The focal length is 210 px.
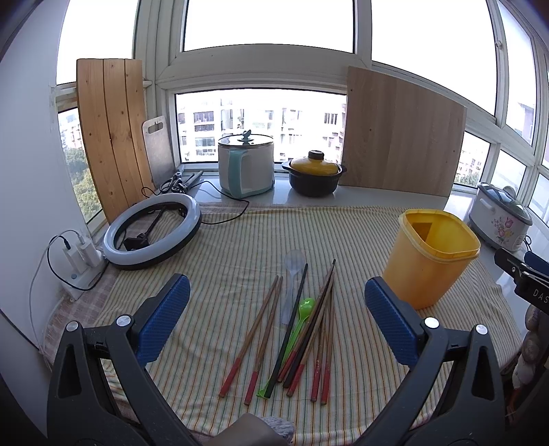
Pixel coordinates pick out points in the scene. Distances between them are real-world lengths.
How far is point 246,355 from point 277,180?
0.56 meters

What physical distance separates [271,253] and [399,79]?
68.3 cm

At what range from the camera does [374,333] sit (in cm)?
25.6

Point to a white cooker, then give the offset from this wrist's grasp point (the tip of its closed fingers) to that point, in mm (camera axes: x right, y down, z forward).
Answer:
(245, 165), offset (-75, -169, 404)

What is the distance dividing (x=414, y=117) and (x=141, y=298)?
35.51 inches

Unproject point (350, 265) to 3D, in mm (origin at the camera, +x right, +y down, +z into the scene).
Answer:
(145, 93, 380)

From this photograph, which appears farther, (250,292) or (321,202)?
(321,202)

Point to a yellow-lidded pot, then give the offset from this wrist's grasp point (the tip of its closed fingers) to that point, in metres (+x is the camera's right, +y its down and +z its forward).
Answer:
(314,175), offset (0.108, -0.148, 0.434)

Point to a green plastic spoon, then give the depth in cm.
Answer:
(299, 326), 27.4 cm

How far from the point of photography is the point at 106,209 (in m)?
0.40

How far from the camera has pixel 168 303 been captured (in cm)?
8.1

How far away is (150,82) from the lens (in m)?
0.52

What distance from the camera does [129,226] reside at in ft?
1.48

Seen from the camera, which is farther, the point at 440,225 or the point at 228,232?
the point at 228,232

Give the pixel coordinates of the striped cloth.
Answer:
[223, 274]

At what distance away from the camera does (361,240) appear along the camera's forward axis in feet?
1.46

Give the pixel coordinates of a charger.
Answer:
(78, 259)

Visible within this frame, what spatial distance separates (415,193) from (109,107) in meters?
1.04

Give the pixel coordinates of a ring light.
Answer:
[153,233]

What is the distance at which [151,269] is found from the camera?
336 millimetres

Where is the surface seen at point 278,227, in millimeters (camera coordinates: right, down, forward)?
(8, 24, 477)

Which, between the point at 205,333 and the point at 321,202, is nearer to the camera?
the point at 205,333

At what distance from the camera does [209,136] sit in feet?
2.39
